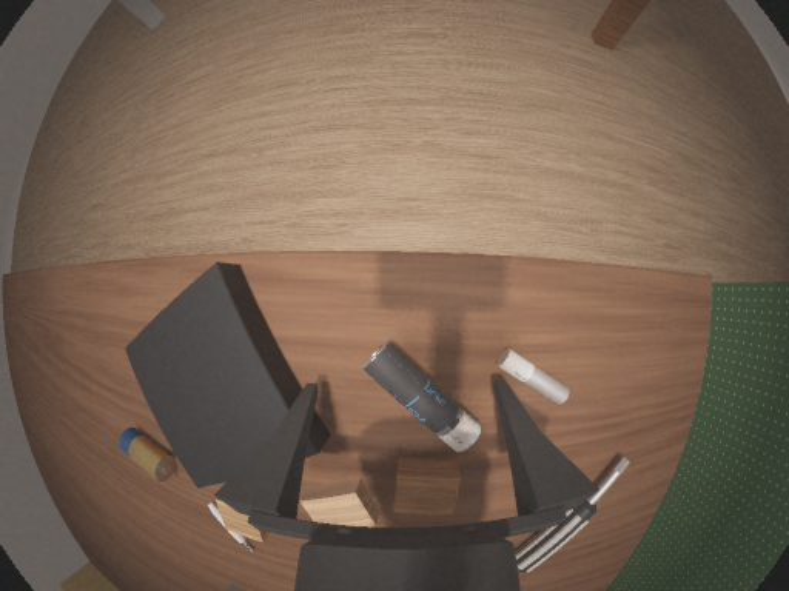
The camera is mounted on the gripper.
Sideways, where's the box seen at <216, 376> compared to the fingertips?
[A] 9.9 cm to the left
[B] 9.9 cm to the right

A

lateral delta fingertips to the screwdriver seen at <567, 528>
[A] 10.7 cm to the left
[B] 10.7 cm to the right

B

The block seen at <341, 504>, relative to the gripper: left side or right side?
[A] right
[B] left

B

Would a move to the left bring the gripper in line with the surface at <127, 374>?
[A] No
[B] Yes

B

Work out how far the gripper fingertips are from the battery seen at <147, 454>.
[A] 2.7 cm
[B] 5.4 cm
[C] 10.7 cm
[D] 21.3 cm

D

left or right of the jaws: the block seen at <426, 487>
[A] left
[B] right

B

